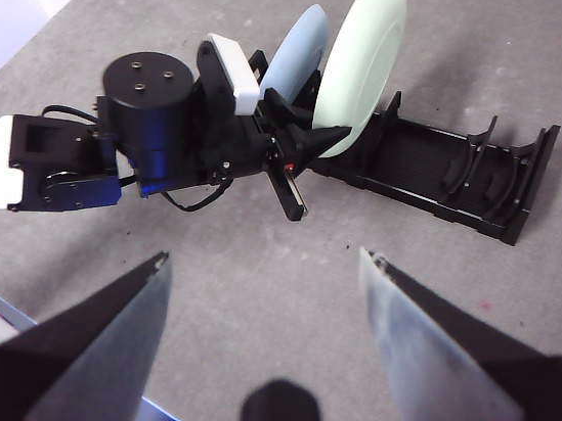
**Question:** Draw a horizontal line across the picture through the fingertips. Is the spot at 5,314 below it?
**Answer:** yes

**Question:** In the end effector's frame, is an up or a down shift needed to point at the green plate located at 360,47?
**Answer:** up

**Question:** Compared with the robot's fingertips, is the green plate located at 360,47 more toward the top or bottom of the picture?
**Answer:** top

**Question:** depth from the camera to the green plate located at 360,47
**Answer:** 15.2 inches

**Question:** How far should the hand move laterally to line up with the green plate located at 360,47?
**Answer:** right: 2.9 inches

